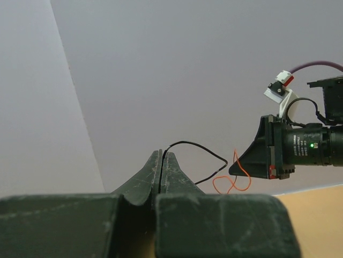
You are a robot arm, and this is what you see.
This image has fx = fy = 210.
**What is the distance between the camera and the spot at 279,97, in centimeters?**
33.6 cm

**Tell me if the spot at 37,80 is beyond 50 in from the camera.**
Nope

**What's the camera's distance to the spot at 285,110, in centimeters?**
32.2 cm

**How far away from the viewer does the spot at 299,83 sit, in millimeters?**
650 mm

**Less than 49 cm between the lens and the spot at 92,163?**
Nope

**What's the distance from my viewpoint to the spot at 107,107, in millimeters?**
693 mm

